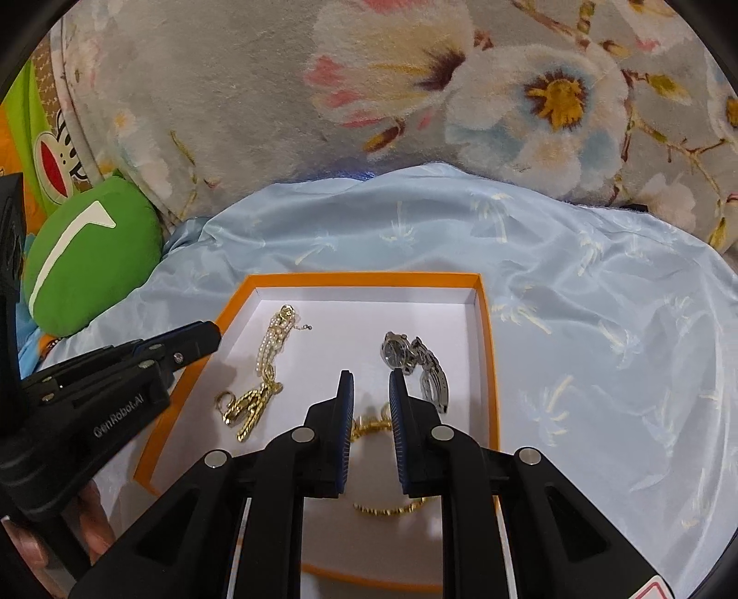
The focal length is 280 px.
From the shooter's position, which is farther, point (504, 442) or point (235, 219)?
point (235, 219)

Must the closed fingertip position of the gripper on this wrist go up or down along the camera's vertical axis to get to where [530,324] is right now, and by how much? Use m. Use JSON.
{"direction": "up", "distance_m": 0.025}

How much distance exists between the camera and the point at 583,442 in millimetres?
126

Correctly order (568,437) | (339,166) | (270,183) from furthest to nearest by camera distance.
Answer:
(270,183) > (339,166) > (568,437)

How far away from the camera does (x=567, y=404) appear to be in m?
0.147

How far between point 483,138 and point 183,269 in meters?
0.397

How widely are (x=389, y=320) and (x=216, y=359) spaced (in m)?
0.147

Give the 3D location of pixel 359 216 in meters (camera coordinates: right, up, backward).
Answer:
(-0.012, 0.091, -0.268)

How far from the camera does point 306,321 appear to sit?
23.9cm

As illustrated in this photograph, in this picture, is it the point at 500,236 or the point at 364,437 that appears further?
the point at 500,236

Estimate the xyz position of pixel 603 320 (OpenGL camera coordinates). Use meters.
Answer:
(0.189, -0.009, -0.176)

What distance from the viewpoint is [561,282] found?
0.646ft

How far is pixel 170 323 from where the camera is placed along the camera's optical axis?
261 mm

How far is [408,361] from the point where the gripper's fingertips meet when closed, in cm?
5.9

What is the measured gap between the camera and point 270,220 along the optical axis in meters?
0.305

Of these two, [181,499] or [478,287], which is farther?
[478,287]

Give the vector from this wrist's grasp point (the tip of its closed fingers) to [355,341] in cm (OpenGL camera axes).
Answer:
(-1.3, 1.2, -8.8)

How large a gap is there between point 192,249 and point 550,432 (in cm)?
45.7

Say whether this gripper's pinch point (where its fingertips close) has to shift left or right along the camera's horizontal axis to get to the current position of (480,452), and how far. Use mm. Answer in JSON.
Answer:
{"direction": "right", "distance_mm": 29}

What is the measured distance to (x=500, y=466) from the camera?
0.218 feet

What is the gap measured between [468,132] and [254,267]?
27.4 centimetres

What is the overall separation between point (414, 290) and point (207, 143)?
1.125 ft

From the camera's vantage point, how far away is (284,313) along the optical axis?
0.233m

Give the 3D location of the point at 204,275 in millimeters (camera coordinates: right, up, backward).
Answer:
(-204, 42, -305)

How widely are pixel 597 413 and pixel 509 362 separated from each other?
77 mm

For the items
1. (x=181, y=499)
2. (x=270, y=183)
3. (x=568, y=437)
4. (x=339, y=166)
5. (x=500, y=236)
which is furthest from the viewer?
(x=270, y=183)

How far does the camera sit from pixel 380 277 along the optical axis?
8.94 inches
